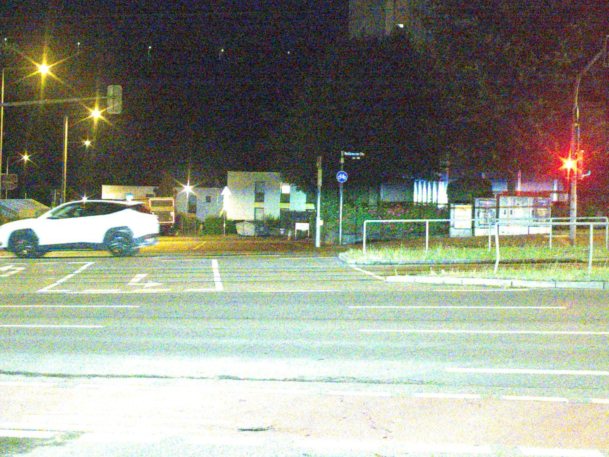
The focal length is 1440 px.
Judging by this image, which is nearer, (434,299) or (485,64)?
(434,299)

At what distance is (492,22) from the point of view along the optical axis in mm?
55002

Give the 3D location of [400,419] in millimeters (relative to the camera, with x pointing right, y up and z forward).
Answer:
(693, -1372, 10409)

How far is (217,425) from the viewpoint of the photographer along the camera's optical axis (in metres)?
10.00

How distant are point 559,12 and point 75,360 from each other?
141 ft

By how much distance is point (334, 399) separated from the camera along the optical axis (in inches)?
457

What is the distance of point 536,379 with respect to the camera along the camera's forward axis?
1306cm

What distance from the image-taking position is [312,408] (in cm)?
1096

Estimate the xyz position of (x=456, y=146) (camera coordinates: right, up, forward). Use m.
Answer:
(6.69, 3.58, 63.31)

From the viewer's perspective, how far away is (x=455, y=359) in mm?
14424

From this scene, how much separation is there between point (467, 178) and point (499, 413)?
52.8m

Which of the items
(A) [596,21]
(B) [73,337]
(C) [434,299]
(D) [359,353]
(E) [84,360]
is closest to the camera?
(E) [84,360]

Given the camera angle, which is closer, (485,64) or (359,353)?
(359,353)

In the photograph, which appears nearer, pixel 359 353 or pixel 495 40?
pixel 359 353

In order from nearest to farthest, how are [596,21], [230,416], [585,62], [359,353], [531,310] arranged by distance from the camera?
[230,416]
[359,353]
[531,310]
[585,62]
[596,21]

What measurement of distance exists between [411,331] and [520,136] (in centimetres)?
3789

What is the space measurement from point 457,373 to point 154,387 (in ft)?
9.89

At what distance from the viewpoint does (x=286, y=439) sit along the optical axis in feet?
31.2

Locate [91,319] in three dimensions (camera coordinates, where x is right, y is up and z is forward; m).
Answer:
(-2.72, -1.15, 18.36)

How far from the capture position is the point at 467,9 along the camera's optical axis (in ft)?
175

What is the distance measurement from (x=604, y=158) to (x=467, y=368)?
3879 cm

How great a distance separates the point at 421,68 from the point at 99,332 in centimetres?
4383

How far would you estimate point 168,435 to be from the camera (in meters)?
9.54
